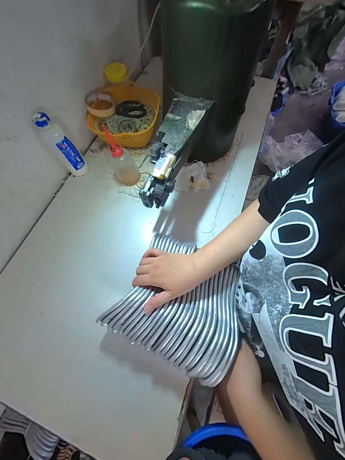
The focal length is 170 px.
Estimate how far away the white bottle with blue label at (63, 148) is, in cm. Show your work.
Endpoints: (35, 113), (83, 174)
Physical span ≈ 21.3 cm
Span in pixels = √((83 - 35)² + (174 - 113)²) = 78 px
Depth = focal length × physical span / span in pixels = 170 × 21.3 / 78 = 46.4 cm
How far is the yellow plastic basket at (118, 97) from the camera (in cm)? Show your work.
Endpoints: (86, 114), (159, 114)
Physical span ≈ 23.2 cm
Span in pixels = 159 - 86 = 73 px
Depth = focal length × physical span / span in pixels = 170 × 23.2 / 73 = 54.0 cm
